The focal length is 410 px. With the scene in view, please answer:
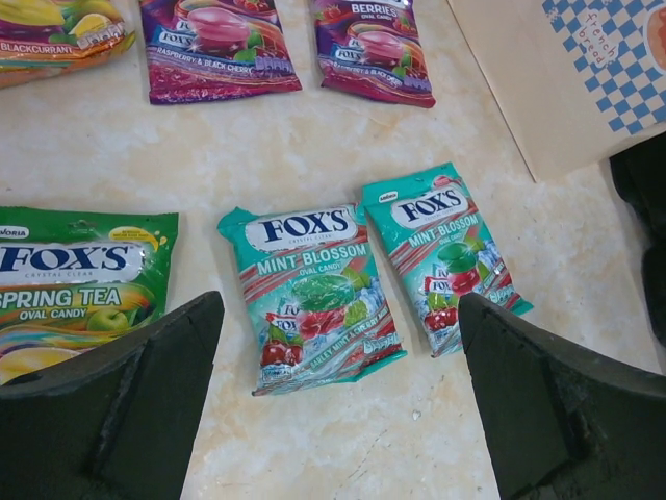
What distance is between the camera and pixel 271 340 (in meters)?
0.30

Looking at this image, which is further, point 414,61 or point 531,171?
point 531,171

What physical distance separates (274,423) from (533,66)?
0.44m

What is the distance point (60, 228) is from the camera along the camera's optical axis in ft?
0.93

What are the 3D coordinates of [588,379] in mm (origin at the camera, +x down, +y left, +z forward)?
(23, -45, 73)

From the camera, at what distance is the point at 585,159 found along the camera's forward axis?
17.00 inches

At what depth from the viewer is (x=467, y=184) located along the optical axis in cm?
45.4

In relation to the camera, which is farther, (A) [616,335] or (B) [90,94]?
(A) [616,335]

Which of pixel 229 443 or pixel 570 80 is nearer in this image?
pixel 229 443

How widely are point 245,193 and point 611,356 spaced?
0.45m

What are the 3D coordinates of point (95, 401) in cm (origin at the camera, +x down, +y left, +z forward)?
(2.8, 4.4, 7.4)

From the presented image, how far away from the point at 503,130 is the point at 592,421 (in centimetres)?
49.0

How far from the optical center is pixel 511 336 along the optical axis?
0.10 meters

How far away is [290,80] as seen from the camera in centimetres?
37.8

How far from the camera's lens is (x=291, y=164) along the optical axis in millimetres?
379

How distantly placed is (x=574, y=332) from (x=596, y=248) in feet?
0.40

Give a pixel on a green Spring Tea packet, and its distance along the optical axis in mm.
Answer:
(73,281), 259 mm

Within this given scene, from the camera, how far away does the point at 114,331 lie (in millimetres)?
260
